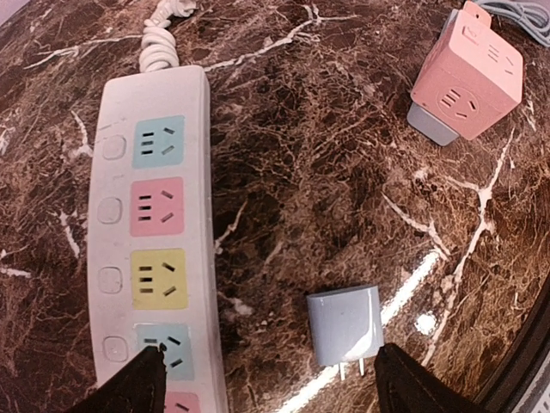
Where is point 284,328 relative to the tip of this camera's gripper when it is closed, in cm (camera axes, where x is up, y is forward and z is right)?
(-2.3, 8.6, 0.8)

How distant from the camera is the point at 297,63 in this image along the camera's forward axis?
8.84 inches

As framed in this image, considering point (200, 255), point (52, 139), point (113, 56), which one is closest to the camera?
point (200, 255)

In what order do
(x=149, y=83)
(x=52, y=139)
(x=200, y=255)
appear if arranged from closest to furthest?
(x=200, y=255), (x=149, y=83), (x=52, y=139)

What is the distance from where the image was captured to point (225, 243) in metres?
0.19

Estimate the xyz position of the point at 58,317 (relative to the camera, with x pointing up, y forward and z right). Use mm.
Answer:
(-83, 174, -158)

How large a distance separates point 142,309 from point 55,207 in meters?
0.12

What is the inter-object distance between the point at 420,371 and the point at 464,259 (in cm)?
16.1

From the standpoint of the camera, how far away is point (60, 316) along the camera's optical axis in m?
0.17

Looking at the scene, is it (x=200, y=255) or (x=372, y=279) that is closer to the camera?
(x=200, y=255)

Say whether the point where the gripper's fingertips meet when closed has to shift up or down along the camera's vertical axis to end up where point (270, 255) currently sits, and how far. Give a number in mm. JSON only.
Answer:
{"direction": "up", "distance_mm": 23}

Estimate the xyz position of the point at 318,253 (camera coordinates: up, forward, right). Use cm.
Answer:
(-3.0, 19.0, 3.3)

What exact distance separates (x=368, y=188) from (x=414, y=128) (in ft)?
0.23

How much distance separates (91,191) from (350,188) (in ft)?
0.57

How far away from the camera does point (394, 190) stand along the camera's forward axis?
20.1 cm

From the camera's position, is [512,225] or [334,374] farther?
[512,225]

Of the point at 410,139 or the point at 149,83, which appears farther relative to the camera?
the point at 410,139

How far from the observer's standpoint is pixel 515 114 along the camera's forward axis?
0.22 metres

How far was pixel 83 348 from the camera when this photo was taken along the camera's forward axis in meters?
0.17

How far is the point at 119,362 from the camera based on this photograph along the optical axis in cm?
14.2

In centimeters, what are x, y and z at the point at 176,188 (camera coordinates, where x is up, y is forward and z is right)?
(1.1, 16.7, -5.3)

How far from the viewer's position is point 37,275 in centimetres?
18.0

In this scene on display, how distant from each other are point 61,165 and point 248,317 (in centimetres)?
19.0

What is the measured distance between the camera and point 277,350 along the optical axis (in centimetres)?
17.5

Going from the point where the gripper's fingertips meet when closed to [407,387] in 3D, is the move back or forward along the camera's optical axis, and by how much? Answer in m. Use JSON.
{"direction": "back", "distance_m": 0.023}

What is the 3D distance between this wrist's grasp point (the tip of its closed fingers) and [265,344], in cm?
9.0

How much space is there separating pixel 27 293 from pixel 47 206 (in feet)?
0.24
